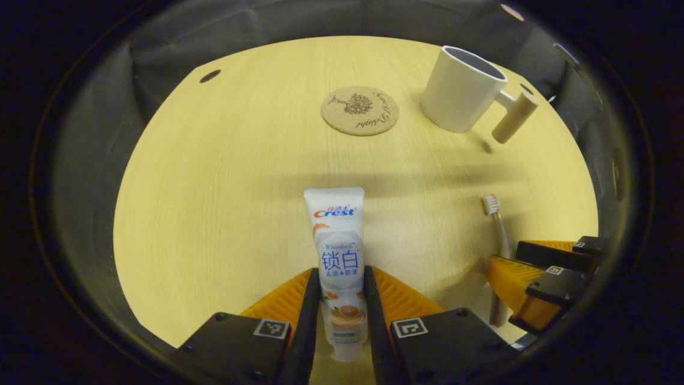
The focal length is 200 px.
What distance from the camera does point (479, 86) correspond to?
0.373ft

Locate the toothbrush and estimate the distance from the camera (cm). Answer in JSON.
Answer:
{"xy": [497, 222], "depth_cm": 14.7}

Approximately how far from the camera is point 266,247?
14.1 centimetres

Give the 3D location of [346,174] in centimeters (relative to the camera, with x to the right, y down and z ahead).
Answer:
(0.4, -1.8, 16.7)

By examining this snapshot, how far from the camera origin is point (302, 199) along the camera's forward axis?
157 mm

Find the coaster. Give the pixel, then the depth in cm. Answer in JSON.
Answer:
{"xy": [360, 110], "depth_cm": 19.3}

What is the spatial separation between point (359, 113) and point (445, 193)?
5.12 inches

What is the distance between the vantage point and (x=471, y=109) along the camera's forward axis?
0.476 feet

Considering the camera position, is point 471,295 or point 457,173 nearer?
point 471,295

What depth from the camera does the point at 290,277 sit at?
0.132 meters

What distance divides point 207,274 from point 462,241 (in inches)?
9.27

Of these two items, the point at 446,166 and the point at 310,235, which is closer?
the point at 310,235

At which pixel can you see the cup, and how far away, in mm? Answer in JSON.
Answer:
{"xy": [461, 89], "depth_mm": 131}

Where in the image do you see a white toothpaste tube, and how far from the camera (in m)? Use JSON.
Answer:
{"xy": [338, 233], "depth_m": 0.119}

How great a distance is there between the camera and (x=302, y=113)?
7.72 inches

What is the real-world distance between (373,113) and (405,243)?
0.507 feet

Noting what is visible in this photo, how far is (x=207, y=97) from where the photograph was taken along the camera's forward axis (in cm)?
22.4

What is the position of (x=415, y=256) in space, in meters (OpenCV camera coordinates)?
(0.060, 0.060, 0.139)

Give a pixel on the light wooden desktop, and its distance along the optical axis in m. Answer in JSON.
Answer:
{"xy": [222, 179], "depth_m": 0.163}

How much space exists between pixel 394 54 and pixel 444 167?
1.004ft

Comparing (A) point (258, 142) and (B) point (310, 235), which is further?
(A) point (258, 142)

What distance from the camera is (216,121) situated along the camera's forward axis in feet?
0.644
